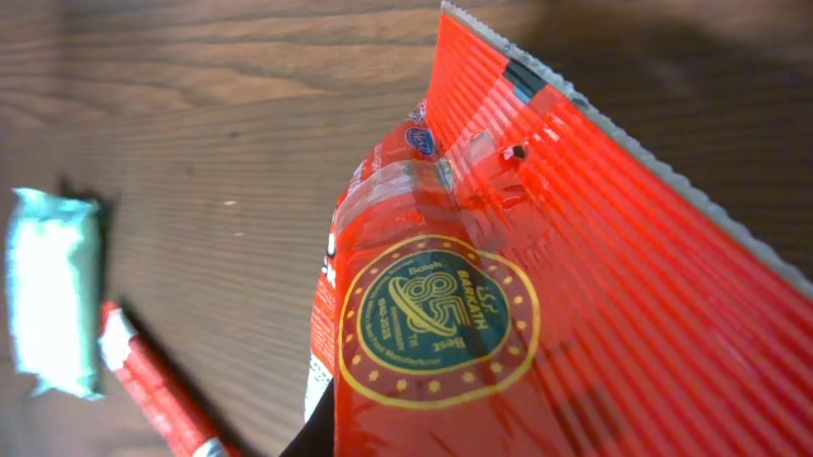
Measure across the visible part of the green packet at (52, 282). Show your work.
Actual size ≈ 12.5 cm
Edges: (52, 195), (53, 387)
Apparent size = √((53 - 52)² + (387 - 195)²) = 192 px
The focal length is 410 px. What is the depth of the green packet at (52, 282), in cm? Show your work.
Distance from the camera = focal length · actual size / apparent size = 410 · 12.5 / 192 = 26.7 cm
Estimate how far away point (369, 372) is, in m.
0.07
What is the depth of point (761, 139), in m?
0.12
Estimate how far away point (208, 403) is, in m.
0.22
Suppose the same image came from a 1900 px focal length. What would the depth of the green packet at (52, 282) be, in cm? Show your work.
Distance from the camera = focal length · actual size / apparent size = 1900 · 12.5 / 192 = 123.7 cm
